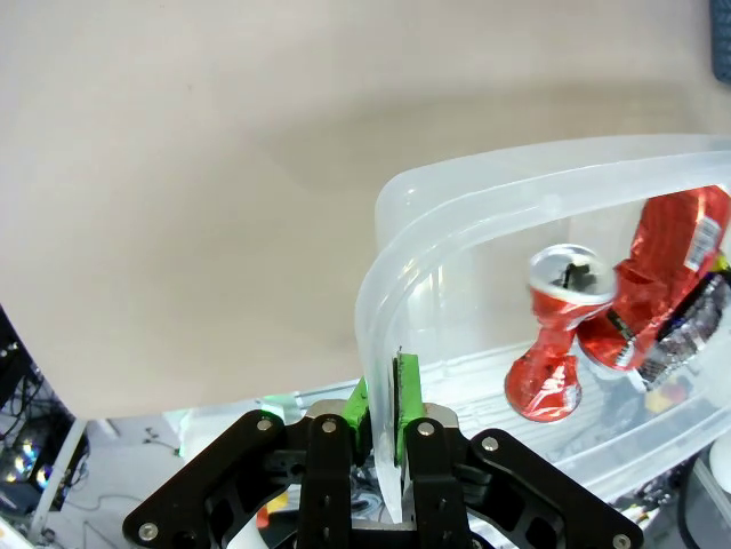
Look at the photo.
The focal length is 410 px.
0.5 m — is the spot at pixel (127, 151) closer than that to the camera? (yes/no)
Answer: yes
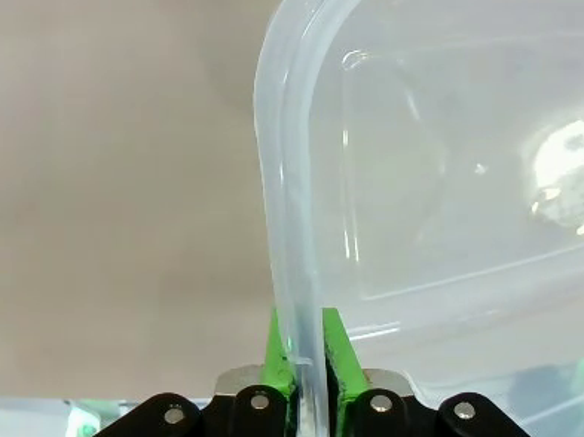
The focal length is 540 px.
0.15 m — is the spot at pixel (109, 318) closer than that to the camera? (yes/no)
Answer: no
